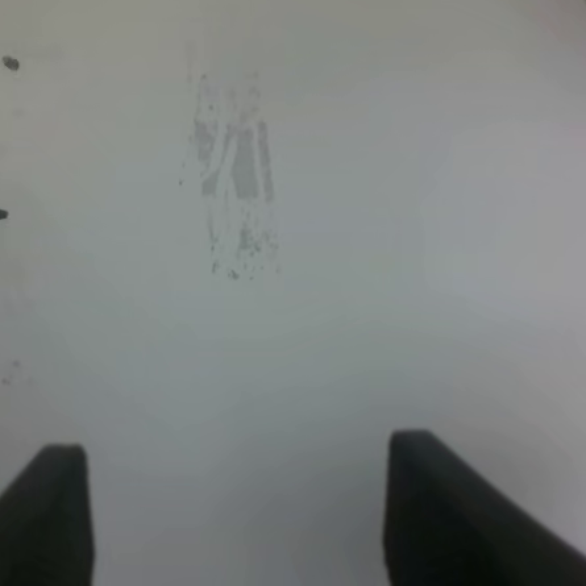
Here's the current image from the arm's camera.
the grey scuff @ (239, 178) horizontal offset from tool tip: right 22mm
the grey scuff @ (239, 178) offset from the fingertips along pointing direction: 367mm
